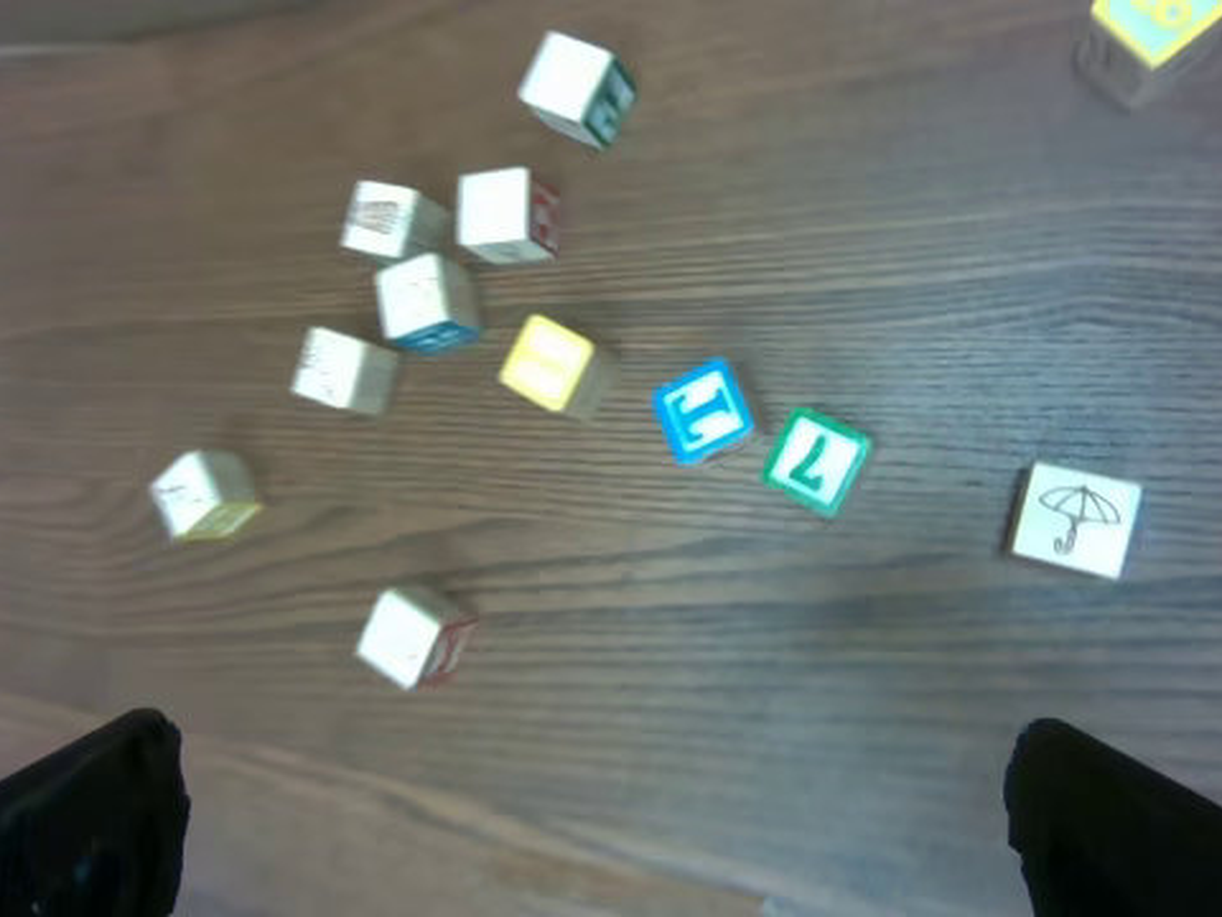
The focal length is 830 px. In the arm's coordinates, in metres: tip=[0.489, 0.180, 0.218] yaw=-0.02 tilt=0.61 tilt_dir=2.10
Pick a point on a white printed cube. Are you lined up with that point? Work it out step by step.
White printed cube: pixel (505, 202)
Where the gripper would land, going straight down: (827, 600)
Error right in the image ≈ -0.122 m
Error up in the image ≈ 0.157 m
Image right, in the arm's axes = (cos(yaw), sin(yaw)) = (cos(-0.02), sin(-0.02)) = (1.000, -0.020)
Image up, in the arm's axes = (-sin(yaw), cos(yaw)) = (0.020, 1.000)
Move = error right × image right + error up × image up = -0.122 × (1.000, -0.020) + 0.157 × (0.020, 1.000) = (-0.119, 0.159) m
New position = tip + move = (0.489, 0.180) + (-0.119, 0.159) = (0.370, 0.339) m
Length of the move = √((-0.119)² + 0.159²) = 0.199 m
Lined up (within 0.02 m)? 0.199 ≥ 0.02, so no
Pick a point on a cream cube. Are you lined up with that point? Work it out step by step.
Cream cube: pixel (204, 497)
Where the gripper would land, going straight down: (827, 600)
Error right in the image ≈ -0.277 m
Error up in the image ≈ 0.037 m
Image right, in the arm's axes = (cos(yaw), sin(yaw)) = (cos(-0.02), sin(-0.02)) = (1.000, -0.020)
Image up, in the arm's axes = (-sin(yaw), cos(yaw)) = (0.020, 1.000)
Move = error right × image right + error up × image up = -0.277 × (1.000, -0.020) + 0.037 × (0.020, 1.000) = (-0.276, 0.043) m
New position = tip + move = (0.489, 0.180) + (-0.276, 0.043) = (0.213, 0.223) m
Length of the move = √((-0.276)² + 0.043²) = 0.279 m
Lined up (within 0.02 m)? 0.279 ≥ 0.02, so no
